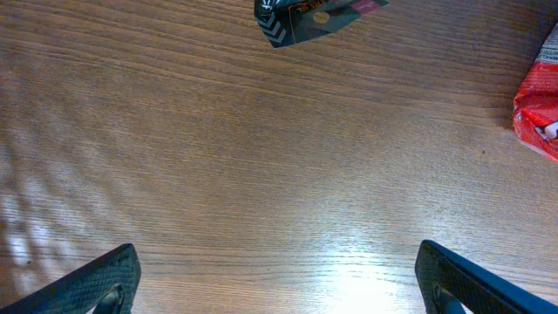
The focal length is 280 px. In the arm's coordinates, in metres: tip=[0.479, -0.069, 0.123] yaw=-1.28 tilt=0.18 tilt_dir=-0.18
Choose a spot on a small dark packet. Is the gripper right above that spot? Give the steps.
Small dark packet: at (295, 21)
Going straight down, the gripper lands at: (265, 151)
Offset right in the image ≈ 0.017 m
Offset up in the image ≈ 0.089 m
Image right, in the arm's axes = (cos(yaw), sin(yaw)) = (cos(-1.28), sin(-1.28)) = (0.287, -0.958)
Image up, in the arm's axes = (-sin(yaw), cos(yaw)) = (0.958, 0.287)
Move = offset right * image right + offset up * image up = 0.017 * (0.287, -0.958) + 0.089 * (0.958, 0.287) = (0.090, 0.009) m
Goal = tip + move = (0.479, -0.069) + (0.090, 0.009) = (0.569, -0.060) m
Length of the move = sqrt(0.090^2 + 0.009^2) = 0.090 m
Lined up (within 0.02 m)? 0.090 >= 0.02, so no
